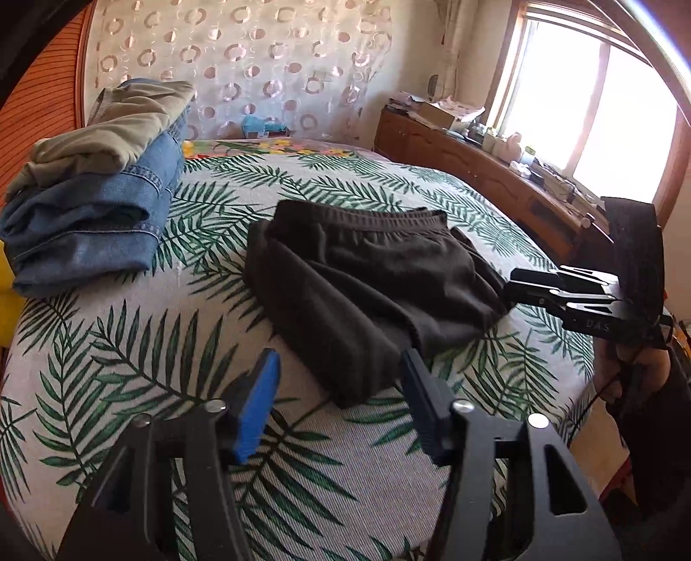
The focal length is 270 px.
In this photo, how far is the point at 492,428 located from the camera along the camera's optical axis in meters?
0.061

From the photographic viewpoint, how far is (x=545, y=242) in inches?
39.90

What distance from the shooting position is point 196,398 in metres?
0.116

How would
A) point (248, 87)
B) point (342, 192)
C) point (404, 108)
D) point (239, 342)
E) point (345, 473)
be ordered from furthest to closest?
point (404, 108) > point (248, 87) > point (342, 192) > point (239, 342) > point (345, 473)

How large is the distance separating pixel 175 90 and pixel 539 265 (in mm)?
530

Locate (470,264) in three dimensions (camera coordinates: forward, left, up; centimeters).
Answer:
(19.5, -10.5, 2.1)

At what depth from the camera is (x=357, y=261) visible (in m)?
0.166

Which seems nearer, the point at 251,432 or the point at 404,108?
the point at 251,432

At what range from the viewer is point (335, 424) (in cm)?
12.4

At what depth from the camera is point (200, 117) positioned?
139.1 centimetres

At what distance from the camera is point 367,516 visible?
0.302ft

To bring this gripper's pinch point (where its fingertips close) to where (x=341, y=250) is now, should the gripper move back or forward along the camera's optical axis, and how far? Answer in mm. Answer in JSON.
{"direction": "forward", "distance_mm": 36}

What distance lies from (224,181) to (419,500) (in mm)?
341

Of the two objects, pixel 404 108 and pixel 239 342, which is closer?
pixel 239 342

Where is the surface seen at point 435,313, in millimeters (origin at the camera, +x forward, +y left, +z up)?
(169, -63, -15)

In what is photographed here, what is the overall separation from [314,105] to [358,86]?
38.0 centimetres

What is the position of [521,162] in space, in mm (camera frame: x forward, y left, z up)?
(1214, -1112, 784)

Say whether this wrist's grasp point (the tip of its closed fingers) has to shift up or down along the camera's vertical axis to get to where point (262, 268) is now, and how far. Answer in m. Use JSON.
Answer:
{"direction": "up", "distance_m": 0.049}

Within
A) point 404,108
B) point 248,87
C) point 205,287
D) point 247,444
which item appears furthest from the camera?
point 404,108

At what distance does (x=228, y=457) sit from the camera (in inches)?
2.32

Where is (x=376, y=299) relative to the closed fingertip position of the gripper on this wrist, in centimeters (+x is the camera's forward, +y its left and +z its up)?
(2.0, -2.1, 3.0)

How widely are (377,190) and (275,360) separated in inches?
11.24

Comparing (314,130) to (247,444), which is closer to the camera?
(247,444)

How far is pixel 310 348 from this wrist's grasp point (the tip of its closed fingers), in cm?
1.7

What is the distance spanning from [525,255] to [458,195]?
0.157 metres

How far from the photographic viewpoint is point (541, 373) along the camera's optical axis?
17.3cm

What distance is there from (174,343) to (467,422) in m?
0.150
